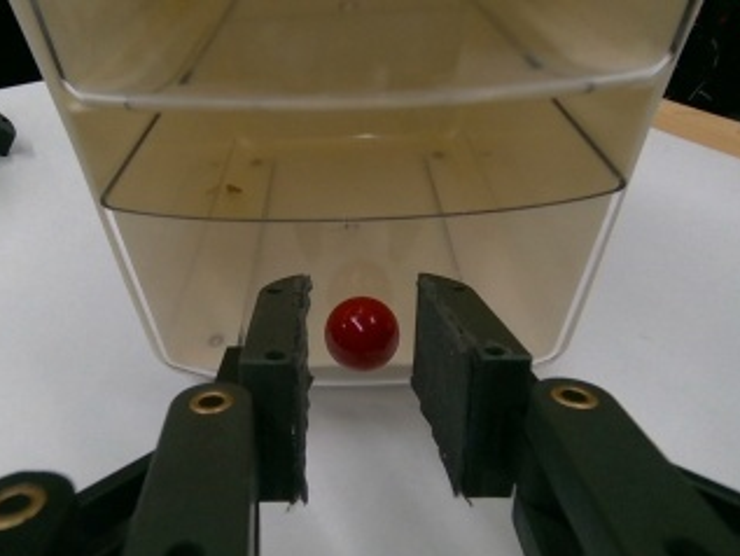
[request] What width must the gripper clear to close on the red knob? Tell me briefly.
[reply] Best guess: 0.6 inches.
[request] What's the depth to the red knob? Answer in a sentence.
[reply] I'd say 3.8 inches.
